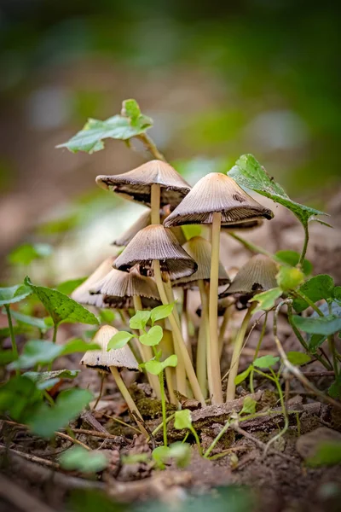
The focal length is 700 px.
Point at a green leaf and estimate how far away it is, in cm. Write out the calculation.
Position in the image: (268, 187)
Edges: (235, 164), (326, 214)
Span in the image = sqrt((326 - 235)**2 + (214 - 164)**2) = 104 px
True span ~ 4.2 cm
Distance from the camera = focal length * true span / span in the image = 700 * 4.2 / 104 = 28.3 cm
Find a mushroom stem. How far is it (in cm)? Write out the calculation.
Position in the image: (214, 311)
Edges: (214, 212), (216, 403)
Span in the image = sqrt((216 - 214)**2 + (403 - 212)**2) = 191 px
True span ~ 7.9 cm
Distance from the camera = focal length * true span / span in the image = 700 * 7.9 / 191 = 29.0 cm
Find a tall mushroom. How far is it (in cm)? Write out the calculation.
Position in the image: (216, 213)
Edges: (213, 401), (216, 172)
Span in the image = sqrt((216 - 213)**2 + (401 - 172)**2) = 229 px
True span ~ 9.0 cm
Distance from the camera = focal length * true span / span in the image = 700 * 9.0 / 229 = 27.5 cm
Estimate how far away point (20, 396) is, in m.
0.249
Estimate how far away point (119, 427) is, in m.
0.303
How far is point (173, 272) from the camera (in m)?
0.299
